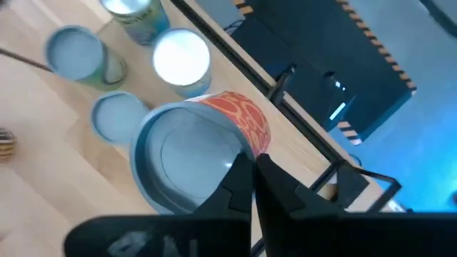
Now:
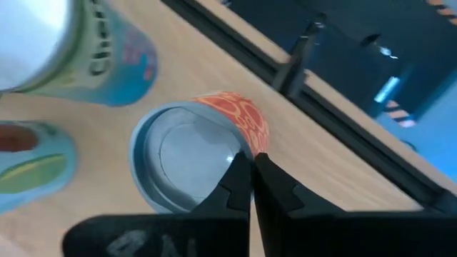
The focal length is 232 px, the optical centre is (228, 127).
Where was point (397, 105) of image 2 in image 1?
[349, 125]
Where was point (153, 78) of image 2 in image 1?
[208, 85]
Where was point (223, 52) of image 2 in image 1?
[245, 77]
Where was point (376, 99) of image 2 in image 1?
[330, 118]
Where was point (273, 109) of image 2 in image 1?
[266, 108]
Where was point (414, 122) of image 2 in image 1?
[362, 142]
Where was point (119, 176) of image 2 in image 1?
hidden
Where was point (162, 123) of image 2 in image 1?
moved
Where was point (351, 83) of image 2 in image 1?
[313, 104]
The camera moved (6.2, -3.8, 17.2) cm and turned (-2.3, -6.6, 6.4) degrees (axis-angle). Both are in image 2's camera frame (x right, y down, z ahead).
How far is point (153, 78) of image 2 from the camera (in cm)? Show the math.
In image 1: (208, 85)
Lens distortion: small
Without the rotation = (208, 85) rotated by (2.3, 6.6, -6.4) degrees = (230, 77)
Disparity in x = 230 - 153 = 77 px
Pixels from centre = 230 - 228 = 2 px
Depth = (focal length * move right - pixels from centre * move ahead) / disparity = (232 * 6.2 - 2 * 17.2) / 77 = (1438.4 - 34.4) / 77 = 1404 / 77 = 18.2 cm
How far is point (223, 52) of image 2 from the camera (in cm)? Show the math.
In image 1: (245, 77)
Lens distortion: small
Without the rotation = (245, 77) rotated by (2.3, 6.6, -6.4) degrees = (266, 63)
Disparity in x = 266 - 223 = 43 px
Pixels from centre = 266 - 228 = 38 px
Depth = (focal length * move right - pixels from centre * move ahead) / disparity = (232 * 6.2 - 38 * 17.2) / 43 = (1438.4 - 653.6) / 43 = 784.8 / 43 = 18.3 cm
